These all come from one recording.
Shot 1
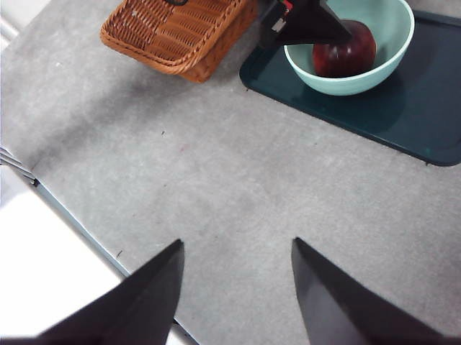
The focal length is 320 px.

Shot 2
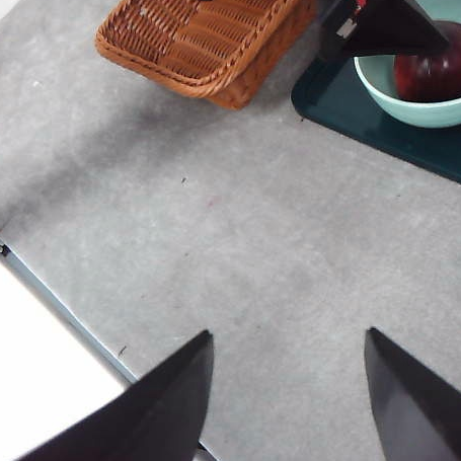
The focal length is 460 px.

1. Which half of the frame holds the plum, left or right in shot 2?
Right.
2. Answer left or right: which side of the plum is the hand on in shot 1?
Left.
